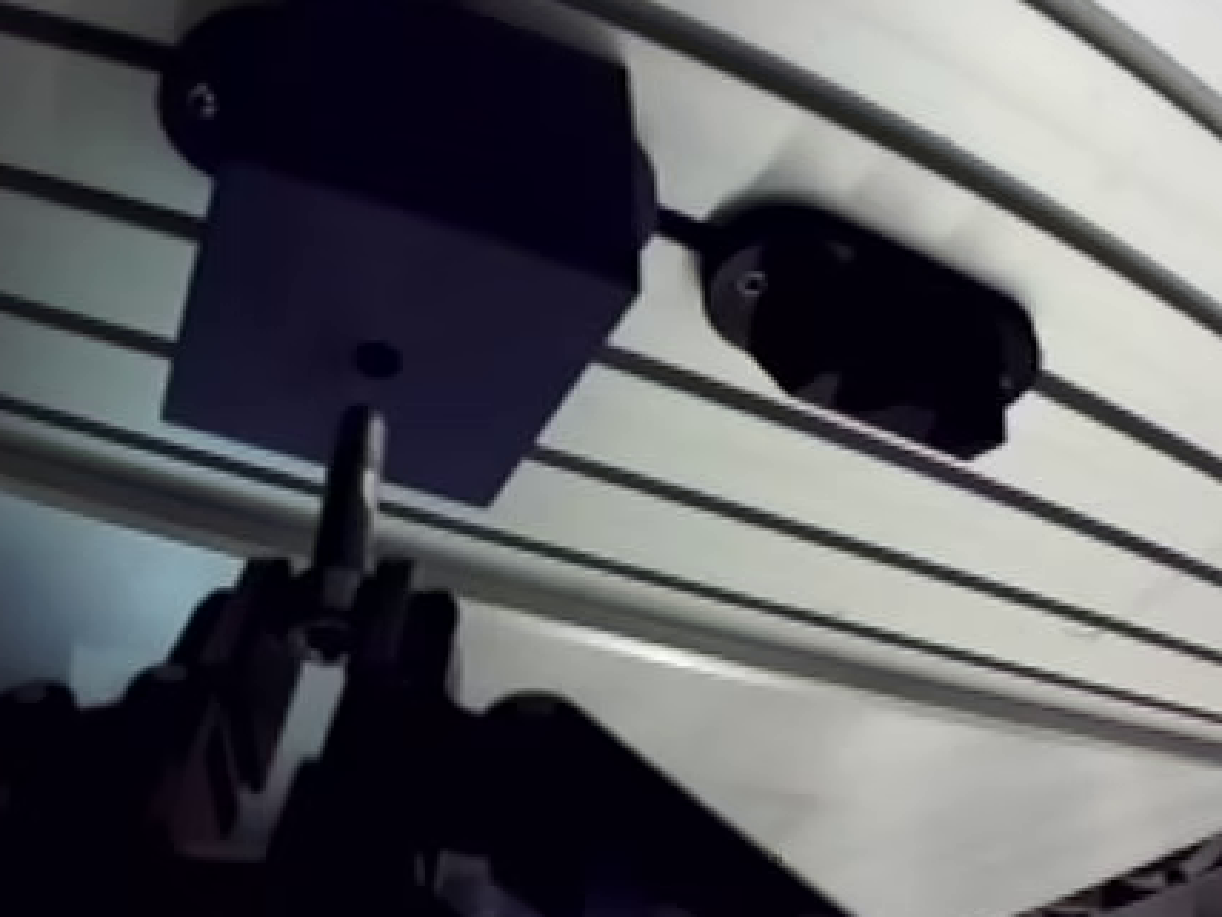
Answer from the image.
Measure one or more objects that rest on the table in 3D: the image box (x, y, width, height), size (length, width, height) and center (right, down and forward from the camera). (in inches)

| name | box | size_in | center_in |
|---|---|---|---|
| black plastic part | [700, 203, 342, 254] | [3.9, 1.4, 1.5] | [2.8, -1.3, 10.6] |

